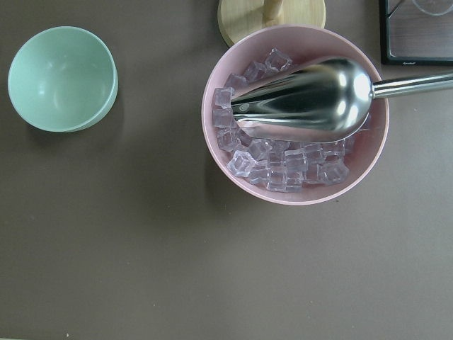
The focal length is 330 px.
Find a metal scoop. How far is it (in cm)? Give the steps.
Location: (318, 102)
Edge pixels: (332, 58), (354, 131)
Apparent size = √((354 − 332)² + (131 − 58)²) = 76 px
Physical size ≈ 8.0 cm
Depth = focal length × physical size ÷ apparent size = 330 × 8.0 ÷ 76 = 34.7 cm
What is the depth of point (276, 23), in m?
0.451
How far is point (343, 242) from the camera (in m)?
0.423
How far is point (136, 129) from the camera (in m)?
0.448
